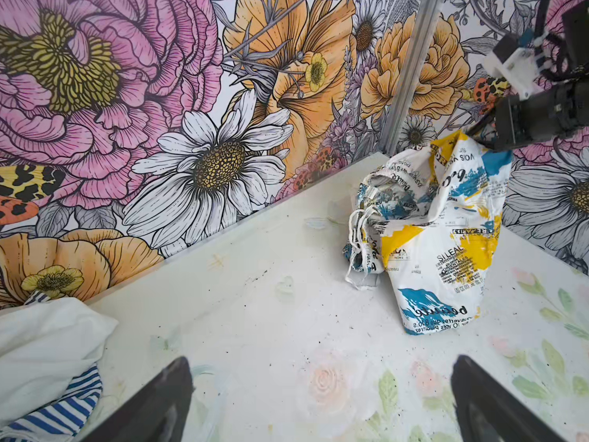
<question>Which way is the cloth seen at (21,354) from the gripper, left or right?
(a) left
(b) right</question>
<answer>(a)</answer>
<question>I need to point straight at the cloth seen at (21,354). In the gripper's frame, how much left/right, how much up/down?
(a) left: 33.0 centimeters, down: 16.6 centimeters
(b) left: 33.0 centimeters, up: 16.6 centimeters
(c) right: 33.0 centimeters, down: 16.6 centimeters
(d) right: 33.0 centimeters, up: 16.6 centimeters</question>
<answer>(a)</answer>
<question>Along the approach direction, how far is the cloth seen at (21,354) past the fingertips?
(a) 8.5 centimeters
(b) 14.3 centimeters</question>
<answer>(b)</answer>
